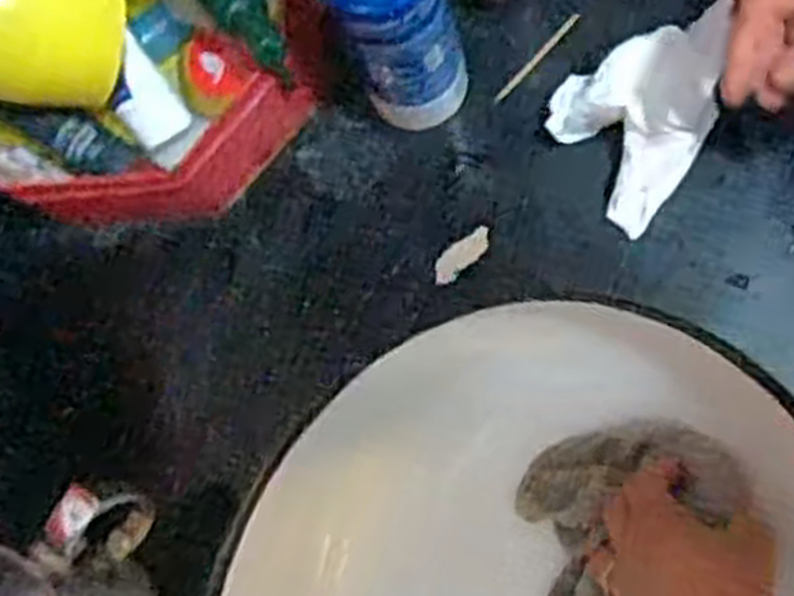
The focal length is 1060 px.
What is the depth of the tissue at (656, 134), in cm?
52.1
